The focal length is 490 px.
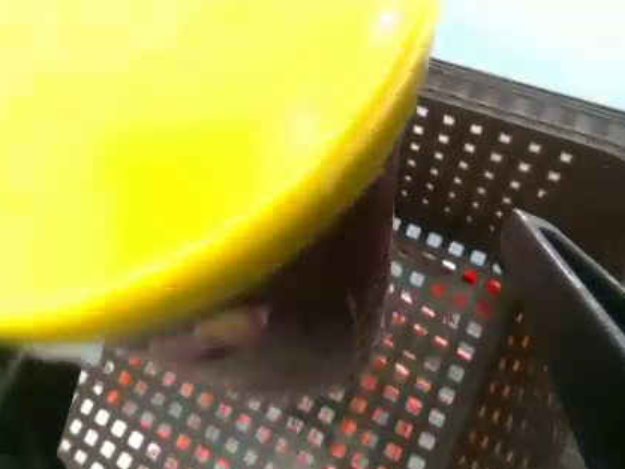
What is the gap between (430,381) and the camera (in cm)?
23.6

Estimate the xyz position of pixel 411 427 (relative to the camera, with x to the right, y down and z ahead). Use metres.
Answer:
(0.046, 0.090, 0.229)

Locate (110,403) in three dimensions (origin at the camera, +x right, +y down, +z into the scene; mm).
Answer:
(-108, 90, 249)

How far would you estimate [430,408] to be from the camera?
0.232 metres

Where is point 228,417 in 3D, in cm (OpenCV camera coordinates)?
(-4.2, 9.2, 23.9)

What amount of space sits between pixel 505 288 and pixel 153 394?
0.614 ft

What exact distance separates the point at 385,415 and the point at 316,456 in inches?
1.48

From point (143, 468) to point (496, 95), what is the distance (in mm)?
236

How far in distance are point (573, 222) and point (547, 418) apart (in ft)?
0.279

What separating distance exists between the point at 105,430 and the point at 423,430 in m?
0.161

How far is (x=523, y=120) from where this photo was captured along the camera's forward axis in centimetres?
19.4

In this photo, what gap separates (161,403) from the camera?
247mm

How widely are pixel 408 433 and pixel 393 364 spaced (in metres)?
0.032

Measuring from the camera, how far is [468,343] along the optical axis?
241mm

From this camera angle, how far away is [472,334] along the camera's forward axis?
0.795 ft

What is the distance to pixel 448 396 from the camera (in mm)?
233

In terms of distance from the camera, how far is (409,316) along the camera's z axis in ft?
0.814

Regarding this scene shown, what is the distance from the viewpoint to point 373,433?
0.750ft
